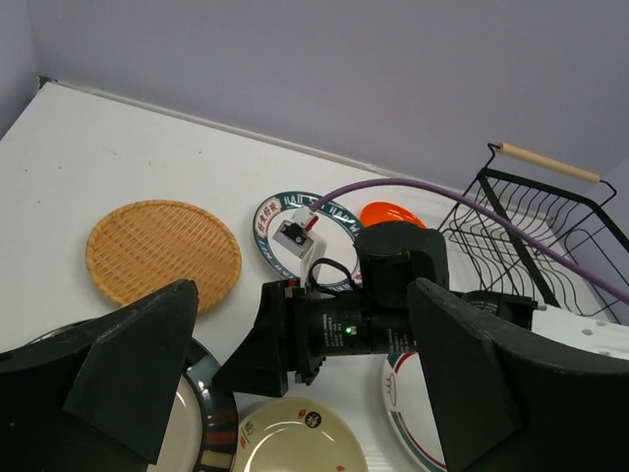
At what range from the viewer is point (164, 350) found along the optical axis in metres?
0.12

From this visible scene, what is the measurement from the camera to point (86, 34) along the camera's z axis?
60.0 cm

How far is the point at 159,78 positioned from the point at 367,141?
1.324ft

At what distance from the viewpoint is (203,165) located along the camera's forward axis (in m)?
0.62

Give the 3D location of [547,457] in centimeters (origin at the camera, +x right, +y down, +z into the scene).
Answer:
(4.0, 3.8, 6.7)

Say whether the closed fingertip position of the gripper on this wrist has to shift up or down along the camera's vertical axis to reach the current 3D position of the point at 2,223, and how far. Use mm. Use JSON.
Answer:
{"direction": "up", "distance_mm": 36}

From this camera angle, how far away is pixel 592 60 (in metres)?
0.69

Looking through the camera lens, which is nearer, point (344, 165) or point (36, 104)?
point (36, 104)

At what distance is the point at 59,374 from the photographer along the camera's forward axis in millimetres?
71

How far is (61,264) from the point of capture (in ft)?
1.39

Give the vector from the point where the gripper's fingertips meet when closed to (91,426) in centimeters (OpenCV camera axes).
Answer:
(-4.2, 2.3, -6.9)

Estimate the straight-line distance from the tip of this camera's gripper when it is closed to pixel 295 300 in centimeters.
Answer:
19.8

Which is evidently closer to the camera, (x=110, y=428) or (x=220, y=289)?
(x=110, y=428)

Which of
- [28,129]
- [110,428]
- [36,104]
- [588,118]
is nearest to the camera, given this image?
[110,428]

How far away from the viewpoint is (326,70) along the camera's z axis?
26.46 inches

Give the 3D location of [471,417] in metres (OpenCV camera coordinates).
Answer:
(0.038, 0.043, 0.093)

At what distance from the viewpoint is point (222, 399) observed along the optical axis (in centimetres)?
37.7

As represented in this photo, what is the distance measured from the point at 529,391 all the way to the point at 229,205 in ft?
1.79

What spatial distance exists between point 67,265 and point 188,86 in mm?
393

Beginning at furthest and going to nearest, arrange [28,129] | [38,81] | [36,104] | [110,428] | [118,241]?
1. [38,81]
2. [36,104]
3. [28,129]
4. [118,241]
5. [110,428]

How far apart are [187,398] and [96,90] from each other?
55.3cm

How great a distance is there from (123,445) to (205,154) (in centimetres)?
59.2

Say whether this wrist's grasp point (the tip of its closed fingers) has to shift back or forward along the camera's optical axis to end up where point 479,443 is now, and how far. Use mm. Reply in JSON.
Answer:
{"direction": "back", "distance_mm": 61}

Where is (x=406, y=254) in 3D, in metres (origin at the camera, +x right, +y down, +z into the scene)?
(0.068, 0.009, 0.291)

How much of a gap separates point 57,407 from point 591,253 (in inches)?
42.65

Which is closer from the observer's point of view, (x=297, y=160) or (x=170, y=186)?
(x=170, y=186)

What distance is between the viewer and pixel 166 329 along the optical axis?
0.12 metres
